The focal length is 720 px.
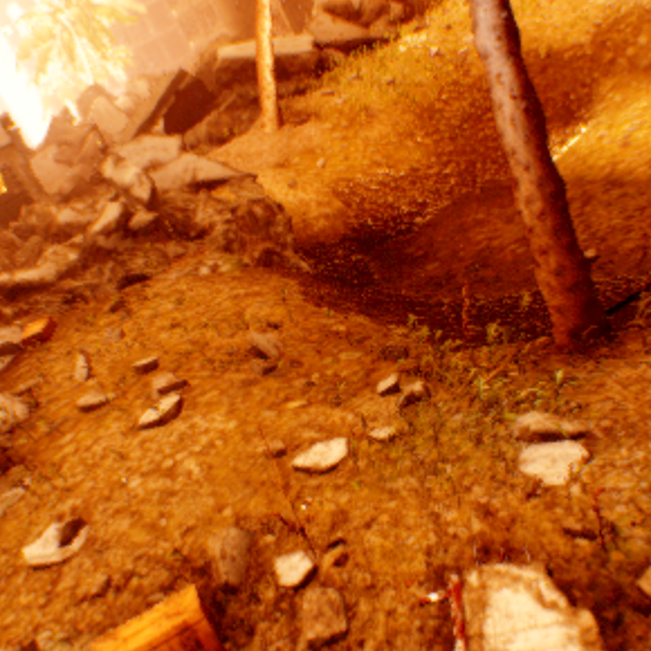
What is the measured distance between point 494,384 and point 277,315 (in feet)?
14.6

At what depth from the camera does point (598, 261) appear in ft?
32.9

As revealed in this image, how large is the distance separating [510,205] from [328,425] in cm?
920

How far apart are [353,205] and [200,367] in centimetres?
760

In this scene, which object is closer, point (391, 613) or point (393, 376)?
point (391, 613)

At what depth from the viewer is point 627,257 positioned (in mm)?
9763

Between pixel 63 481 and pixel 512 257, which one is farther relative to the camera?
pixel 512 257

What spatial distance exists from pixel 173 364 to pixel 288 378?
5.65 ft

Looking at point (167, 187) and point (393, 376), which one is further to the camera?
point (167, 187)

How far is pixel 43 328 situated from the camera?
441 inches

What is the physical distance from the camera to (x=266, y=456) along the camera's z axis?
621 centimetres

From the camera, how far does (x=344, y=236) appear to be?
1452cm

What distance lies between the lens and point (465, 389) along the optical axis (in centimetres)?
640

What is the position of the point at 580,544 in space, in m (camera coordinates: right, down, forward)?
(1.53, 1.31, 4.20)

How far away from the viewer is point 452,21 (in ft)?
69.1

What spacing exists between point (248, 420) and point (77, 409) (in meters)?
2.76

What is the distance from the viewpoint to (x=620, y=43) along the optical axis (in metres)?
17.6

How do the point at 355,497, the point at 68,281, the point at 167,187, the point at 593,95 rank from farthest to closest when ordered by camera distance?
the point at 593,95 → the point at 167,187 → the point at 68,281 → the point at 355,497

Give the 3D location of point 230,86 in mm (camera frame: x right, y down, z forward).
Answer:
(-2588, -6625, 20150)

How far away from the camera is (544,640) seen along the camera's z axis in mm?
3625

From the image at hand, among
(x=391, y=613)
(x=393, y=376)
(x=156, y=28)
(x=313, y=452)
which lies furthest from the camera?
(x=156, y=28)

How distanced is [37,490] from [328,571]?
3.86 meters

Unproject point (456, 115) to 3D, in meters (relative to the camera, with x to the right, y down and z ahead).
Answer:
(3.30, -5.20, 17.71)
